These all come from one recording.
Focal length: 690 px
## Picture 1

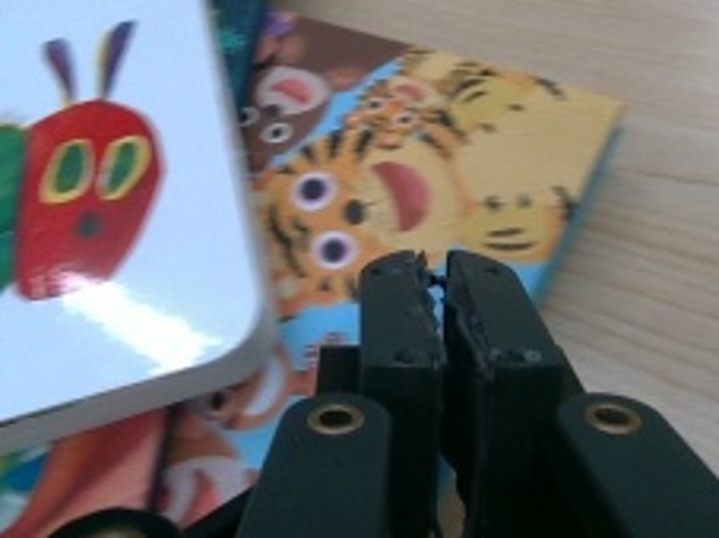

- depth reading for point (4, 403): 4 in
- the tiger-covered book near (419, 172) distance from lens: 5 in
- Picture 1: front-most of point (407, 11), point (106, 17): Point (106, 17)
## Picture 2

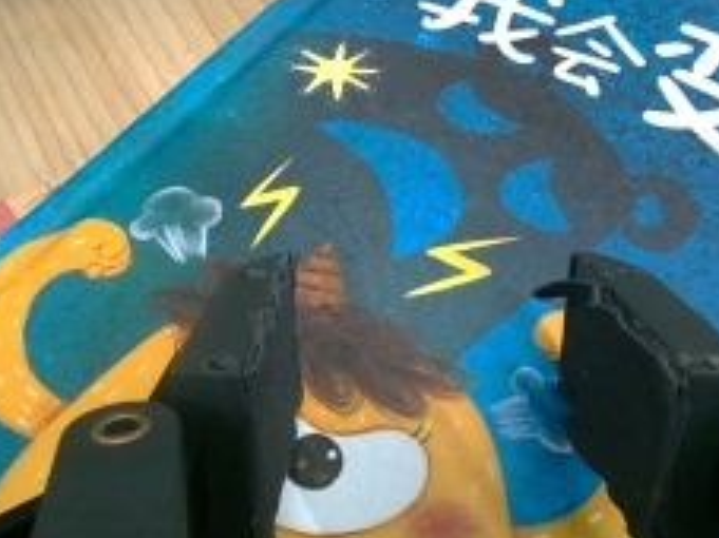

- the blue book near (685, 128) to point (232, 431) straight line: 4 in
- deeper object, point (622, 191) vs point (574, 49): Point (574, 49)
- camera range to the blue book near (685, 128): 5 in
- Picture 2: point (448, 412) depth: 4 in
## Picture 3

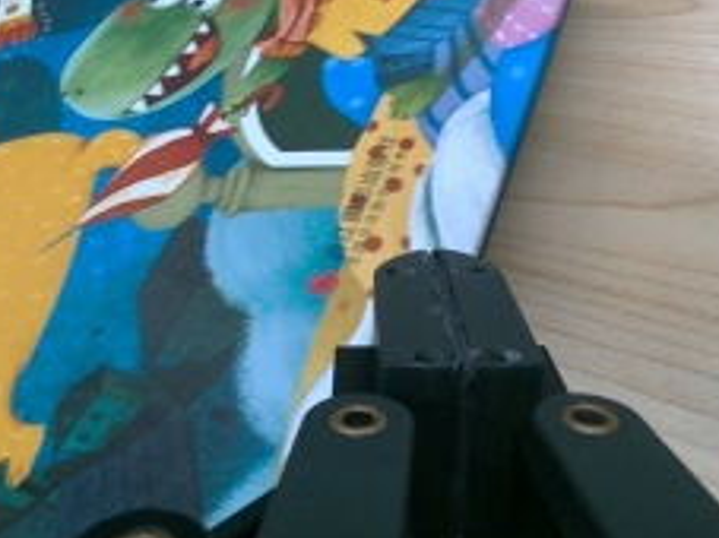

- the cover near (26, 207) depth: 6 in
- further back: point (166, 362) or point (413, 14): Point (413, 14)
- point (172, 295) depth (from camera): 4 in
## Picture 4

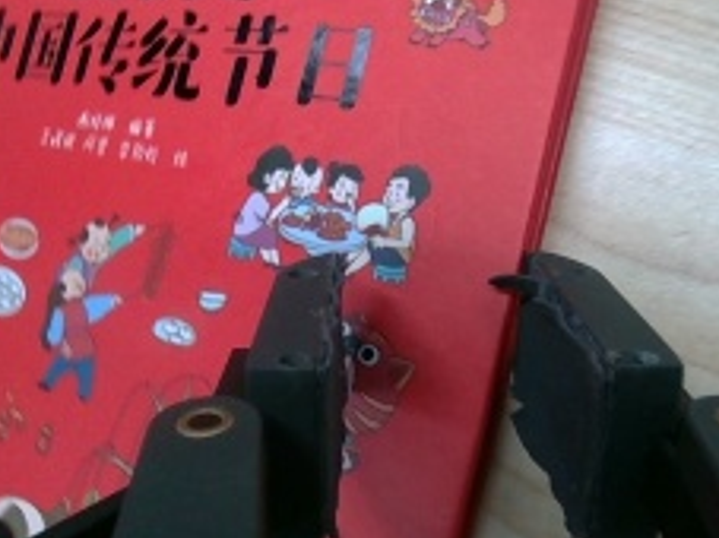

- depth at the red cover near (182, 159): 5 in
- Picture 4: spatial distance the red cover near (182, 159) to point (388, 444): 3 in
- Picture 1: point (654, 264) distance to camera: 6 in
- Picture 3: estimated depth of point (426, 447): 3 in
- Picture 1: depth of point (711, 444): 5 in
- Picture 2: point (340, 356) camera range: 4 in
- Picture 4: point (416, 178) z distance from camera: 4 in
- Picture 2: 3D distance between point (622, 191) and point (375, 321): 2 in
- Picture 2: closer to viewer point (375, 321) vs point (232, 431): Point (232, 431)
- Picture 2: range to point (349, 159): 5 in
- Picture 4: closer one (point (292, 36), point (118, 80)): Point (292, 36)
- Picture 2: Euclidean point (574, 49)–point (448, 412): 3 in
